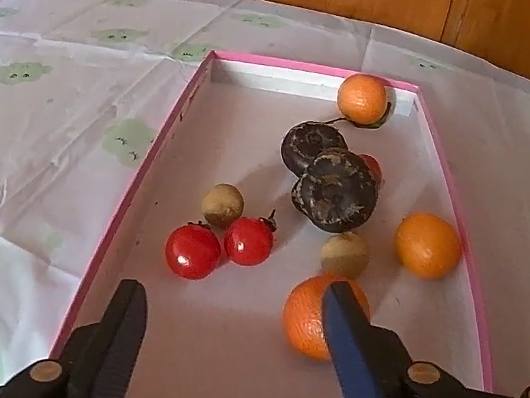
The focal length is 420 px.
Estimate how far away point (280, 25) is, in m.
0.48
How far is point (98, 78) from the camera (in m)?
0.37
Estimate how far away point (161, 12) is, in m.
0.50
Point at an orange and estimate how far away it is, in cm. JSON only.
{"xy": [429, 249], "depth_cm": 20.5}
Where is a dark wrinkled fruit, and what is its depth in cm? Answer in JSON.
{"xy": [333, 192], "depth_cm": 23.1}
